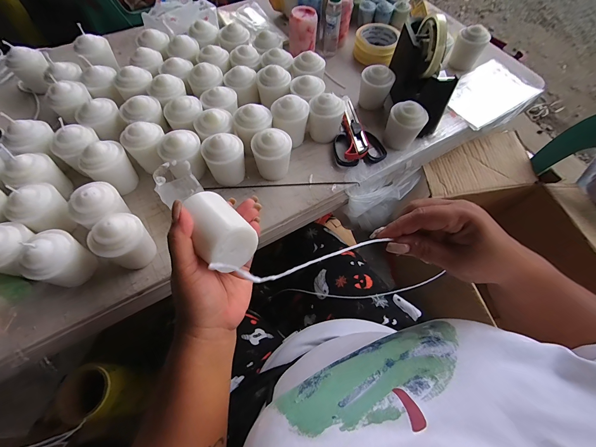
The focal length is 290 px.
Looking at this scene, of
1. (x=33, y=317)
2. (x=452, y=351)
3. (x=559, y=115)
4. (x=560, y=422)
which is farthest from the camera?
(x=559, y=115)

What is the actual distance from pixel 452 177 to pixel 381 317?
340 millimetres

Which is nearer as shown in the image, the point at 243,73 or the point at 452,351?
the point at 452,351

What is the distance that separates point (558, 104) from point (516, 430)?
7.424ft

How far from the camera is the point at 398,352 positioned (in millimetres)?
248

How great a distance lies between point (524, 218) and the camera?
600 mm

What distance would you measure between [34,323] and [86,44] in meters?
0.459

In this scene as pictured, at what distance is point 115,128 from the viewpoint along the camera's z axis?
17.27 inches

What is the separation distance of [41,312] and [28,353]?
45 mm

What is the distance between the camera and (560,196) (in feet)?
1.969

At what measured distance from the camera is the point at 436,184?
0.589 metres

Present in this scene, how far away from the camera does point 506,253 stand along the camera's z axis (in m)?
0.250

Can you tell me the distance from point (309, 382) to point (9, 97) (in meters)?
0.689

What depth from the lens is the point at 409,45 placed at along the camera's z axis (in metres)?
0.481

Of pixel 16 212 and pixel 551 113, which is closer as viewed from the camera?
pixel 16 212

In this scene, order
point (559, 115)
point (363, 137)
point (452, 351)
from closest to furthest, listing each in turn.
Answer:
point (452, 351) < point (363, 137) < point (559, 115)

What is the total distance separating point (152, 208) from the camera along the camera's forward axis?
1.386 feet

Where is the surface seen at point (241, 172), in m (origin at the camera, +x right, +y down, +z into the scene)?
(-0.084, -0.077, 0.429)

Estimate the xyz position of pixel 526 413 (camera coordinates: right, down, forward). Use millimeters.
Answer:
(151, 125, 190)

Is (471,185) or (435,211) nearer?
(435,211)

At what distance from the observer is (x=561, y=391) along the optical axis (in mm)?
200

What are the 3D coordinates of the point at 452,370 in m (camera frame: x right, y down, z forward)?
(0.119, 0.114, 0.223)

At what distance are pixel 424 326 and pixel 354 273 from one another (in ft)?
0.803
